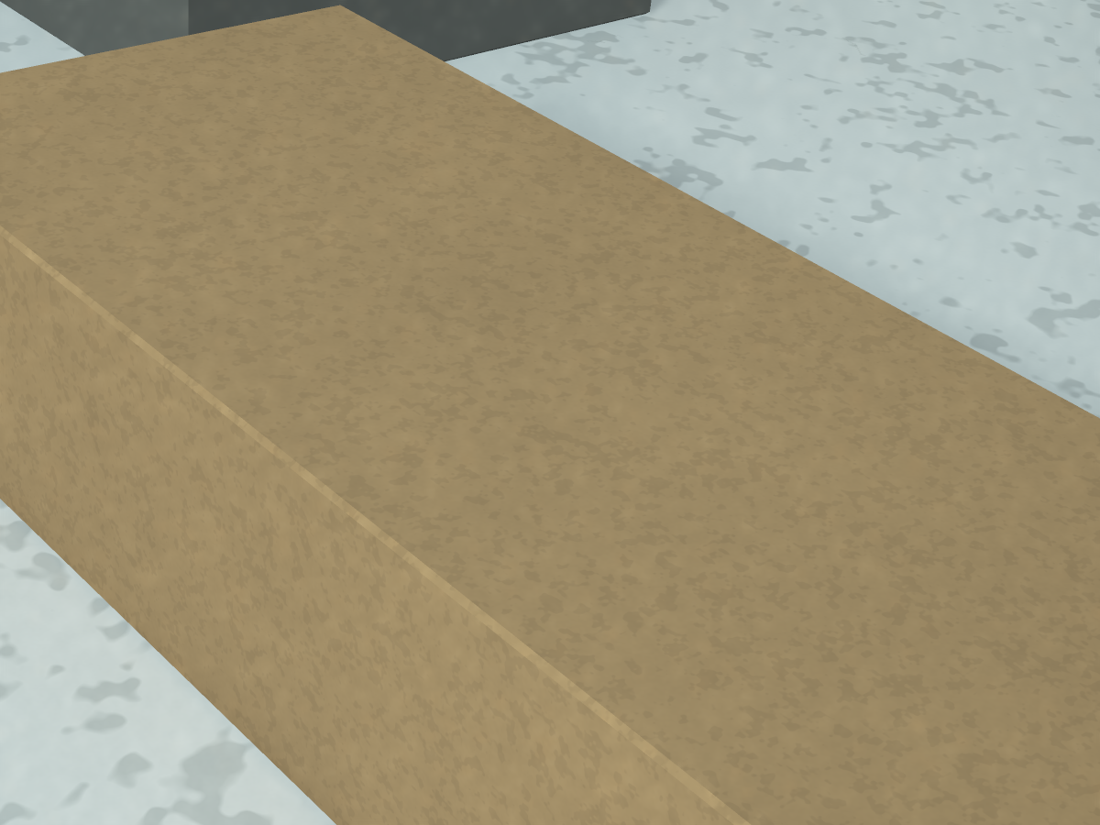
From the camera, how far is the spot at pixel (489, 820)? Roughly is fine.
24 cm
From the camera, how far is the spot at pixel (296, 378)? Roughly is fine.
27 cm
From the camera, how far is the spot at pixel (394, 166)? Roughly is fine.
33 cm
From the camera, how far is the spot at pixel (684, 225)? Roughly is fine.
32 cm
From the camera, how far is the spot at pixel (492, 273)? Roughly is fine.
30 cm
